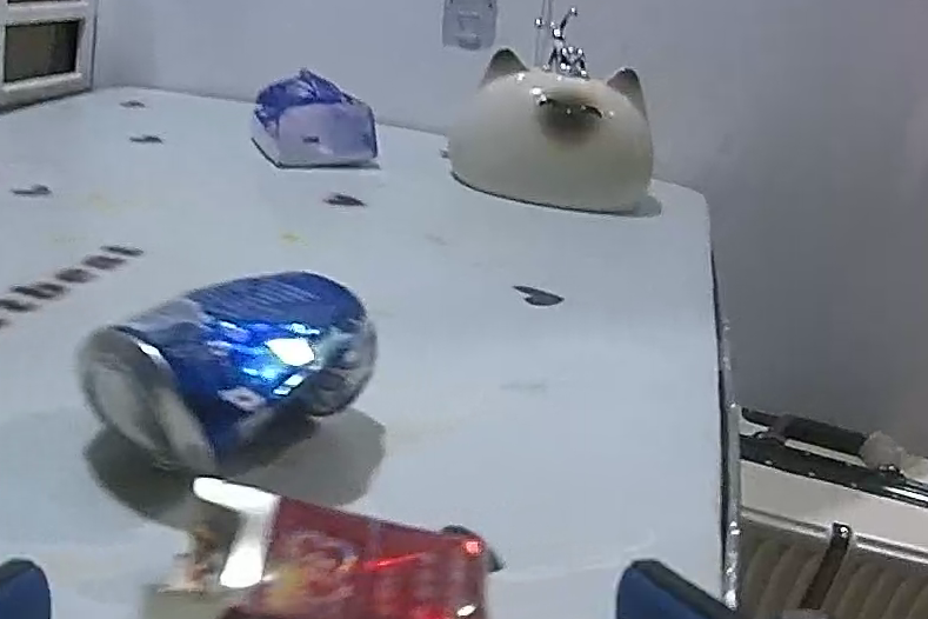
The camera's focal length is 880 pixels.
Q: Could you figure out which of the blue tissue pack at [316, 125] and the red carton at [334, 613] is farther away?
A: The blue tissue pack.
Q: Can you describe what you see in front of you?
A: I see a pale table printed with dark hearts and some lettering, with a blue can lying on its side and a blurry red package close to me. Farther back are a purple-blue wrapped pack and a glossy cream object with cat ears, in front of a plain light wall.
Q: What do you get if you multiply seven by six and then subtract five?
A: You get 37.
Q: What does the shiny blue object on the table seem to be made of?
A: It seems to be made of shiny metal.
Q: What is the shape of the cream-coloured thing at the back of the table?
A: It is a rounded dome with two pointed ears, like a cat's head.
